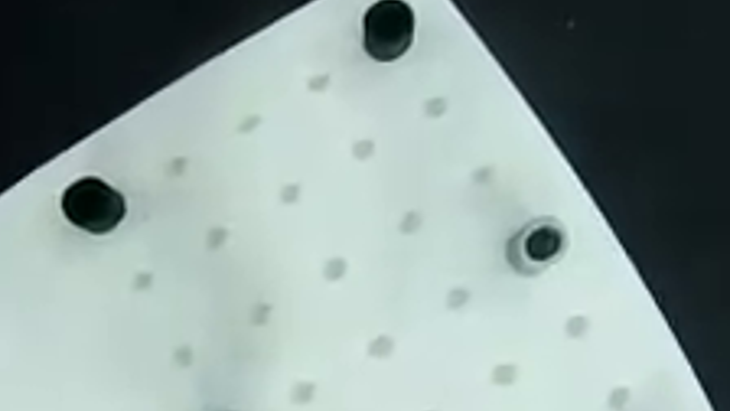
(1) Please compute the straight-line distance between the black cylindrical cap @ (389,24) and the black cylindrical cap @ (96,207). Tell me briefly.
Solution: Estimated: 7.9 cm.
